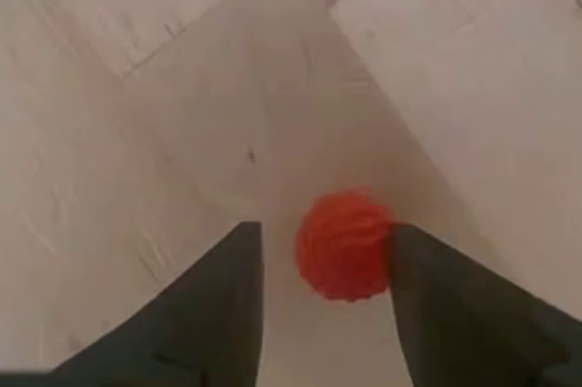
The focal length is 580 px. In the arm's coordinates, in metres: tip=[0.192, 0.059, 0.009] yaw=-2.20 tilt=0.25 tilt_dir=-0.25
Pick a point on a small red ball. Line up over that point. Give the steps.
Small red ball: pixel (343, 245)
Where the gripper would land: (339, 244)
Offset right in the picture: about 0.001 m
Offset up in the picture: about 0.000 m
Picture right, in the arm's axes = (cos(yaw), sin(yaw)) = (cos(-2.20), sin(-2.20)) = (-0.589, -0.808)
Picture up, in the arm's axes = (-sin(yaw), cos(yaw)) = (0.808, -0.589)
Move = offset right * picture right + offset up * picture up = 0.001 * (-0.589, -0.808) + 0.000 * (0.808, -0.589) = (-0.001, -0.001) m
New position = tip + move = (0.192, 0.059) + (-0.001, -0.001) = (0.191, 0.058) m
Length of the move = sqrt((-0.001)^2 + (-0.001)^2) = 0.001 m
Lined up before the move (within 0.02 m)? 0.001 < 0.02, so yes
